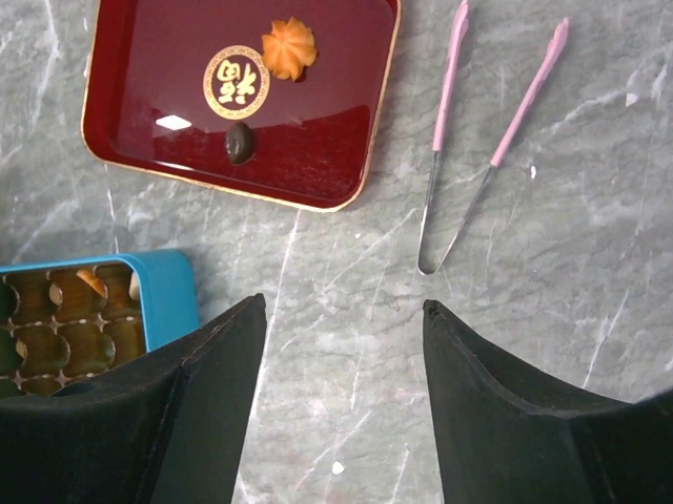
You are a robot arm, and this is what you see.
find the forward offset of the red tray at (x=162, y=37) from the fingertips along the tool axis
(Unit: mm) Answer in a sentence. Along the tool axis, the red tray at (x=162, y=37) sits beyond the tool tip by 281 mm.
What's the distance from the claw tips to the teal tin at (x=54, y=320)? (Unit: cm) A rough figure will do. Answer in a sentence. From the fingertips, the distance to the teal tin at (x=54, y=320) comes to 31 cm.
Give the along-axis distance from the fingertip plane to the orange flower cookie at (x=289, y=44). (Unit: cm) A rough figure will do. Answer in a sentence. Ignoring sideways offset, the orange flower cookie at (x=289, y=44) is ahead of the fingertips along the tool axis by 24 cm.
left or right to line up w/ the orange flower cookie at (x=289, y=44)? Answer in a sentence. Relative to the end effector, the orange flower cookie at (x=289, y=44) falls on the left.
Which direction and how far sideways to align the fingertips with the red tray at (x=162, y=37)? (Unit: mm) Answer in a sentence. Centering the tool tip on the red tray at (x=162, y=37) calls for a sideways translation of 152 mm left.
